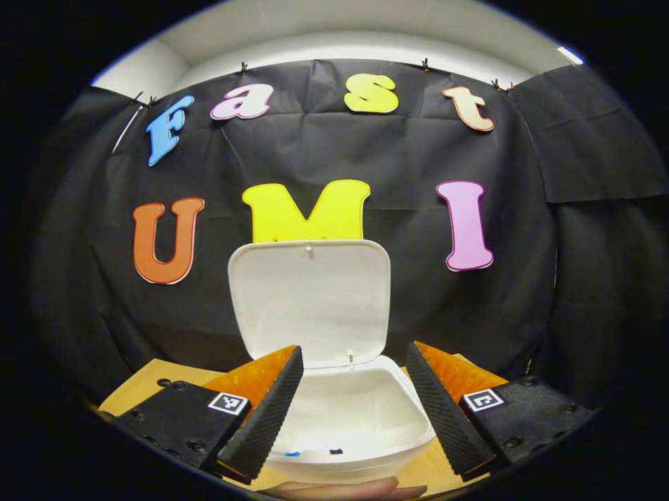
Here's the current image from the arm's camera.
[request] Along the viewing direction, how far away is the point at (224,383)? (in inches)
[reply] 3.2
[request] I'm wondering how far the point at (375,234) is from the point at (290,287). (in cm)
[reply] 40.9
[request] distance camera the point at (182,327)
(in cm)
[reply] 52.5
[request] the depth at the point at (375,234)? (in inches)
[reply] 23.7
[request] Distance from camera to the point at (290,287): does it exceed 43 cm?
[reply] nope
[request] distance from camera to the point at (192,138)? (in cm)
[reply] 54.8
